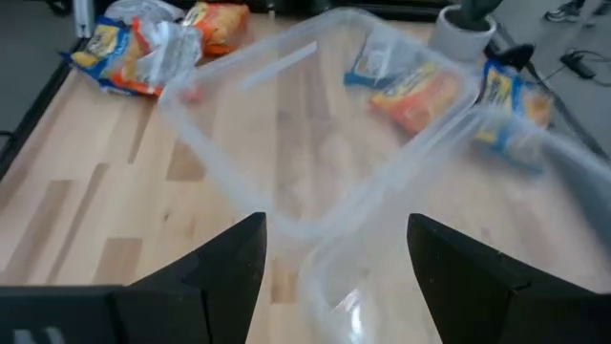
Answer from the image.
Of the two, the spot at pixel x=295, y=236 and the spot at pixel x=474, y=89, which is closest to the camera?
spot at pixel x=295, y=236

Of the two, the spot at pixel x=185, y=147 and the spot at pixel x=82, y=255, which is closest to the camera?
spot at pixel x=82, y=255

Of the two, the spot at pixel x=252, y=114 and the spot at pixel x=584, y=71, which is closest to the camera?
spot at pixel x=252, y=114

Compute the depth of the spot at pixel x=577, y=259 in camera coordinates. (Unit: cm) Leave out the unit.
36.2

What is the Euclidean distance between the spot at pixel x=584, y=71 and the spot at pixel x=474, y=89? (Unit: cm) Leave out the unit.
267.2

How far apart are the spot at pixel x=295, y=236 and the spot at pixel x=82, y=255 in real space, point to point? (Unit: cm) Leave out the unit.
26.8

